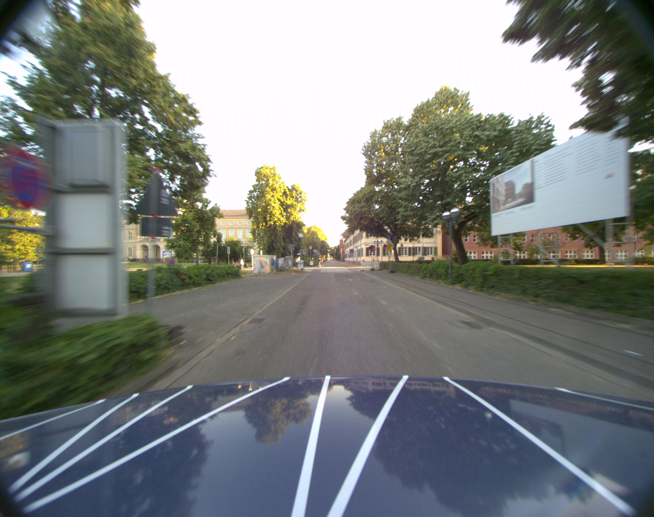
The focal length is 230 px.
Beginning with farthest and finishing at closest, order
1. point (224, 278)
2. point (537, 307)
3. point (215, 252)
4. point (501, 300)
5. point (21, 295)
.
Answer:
point (215, 252) > point (224, 278) > point (501, 300) > point (537, 307) > point (21, 295)

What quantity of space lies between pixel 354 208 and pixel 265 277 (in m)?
11.0

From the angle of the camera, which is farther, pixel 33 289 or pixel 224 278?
pixel 224 278

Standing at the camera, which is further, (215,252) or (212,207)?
(215,252)

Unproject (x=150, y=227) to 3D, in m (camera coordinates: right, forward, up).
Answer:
(-2.84, 3.67, 0.54)

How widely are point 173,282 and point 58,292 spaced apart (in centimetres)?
803

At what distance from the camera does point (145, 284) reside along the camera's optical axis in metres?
3.68

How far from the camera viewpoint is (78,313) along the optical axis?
2.90 metres

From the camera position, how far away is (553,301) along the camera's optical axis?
21.0 feet

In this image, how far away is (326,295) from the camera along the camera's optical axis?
1043 cm

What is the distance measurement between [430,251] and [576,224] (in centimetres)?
3662

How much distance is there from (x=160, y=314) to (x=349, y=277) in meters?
14.0

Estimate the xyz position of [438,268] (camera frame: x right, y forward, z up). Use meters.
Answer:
(6.17, 12.81, -0.44)

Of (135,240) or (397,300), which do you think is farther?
(397,300)

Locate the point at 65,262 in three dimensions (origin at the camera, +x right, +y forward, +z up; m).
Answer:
(-3.31, 2.89, -0.02)

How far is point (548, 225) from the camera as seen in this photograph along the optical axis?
7747 mm

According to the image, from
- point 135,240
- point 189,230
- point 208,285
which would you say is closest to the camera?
point 135,240

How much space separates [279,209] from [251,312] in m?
41.1

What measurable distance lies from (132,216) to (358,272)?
24.1 metres

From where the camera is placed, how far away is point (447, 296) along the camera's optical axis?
30.6 ft

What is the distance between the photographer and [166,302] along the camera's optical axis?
8507mm

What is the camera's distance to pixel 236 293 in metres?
10.7

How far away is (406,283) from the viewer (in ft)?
46.2
